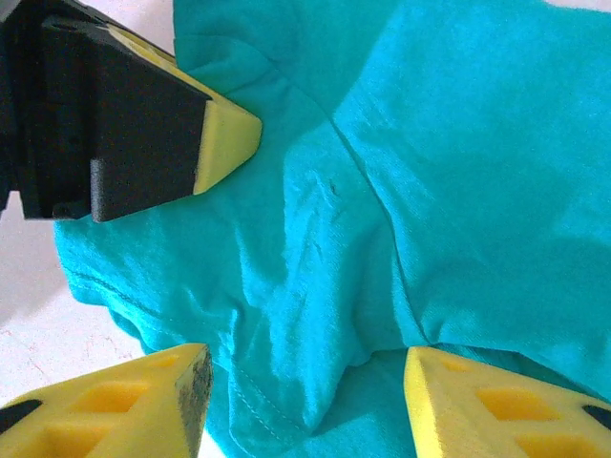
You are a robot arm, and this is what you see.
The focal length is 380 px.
approach-axis distance from the gripper tips to the fabric at (421, 200) = 50 mm.
the fabric at (421, 200) left-right offset from the jaws = Right 38 mm.
vertical fingertip jog to the fabric at (421, 200) in wrist frame = Up 23 mm.
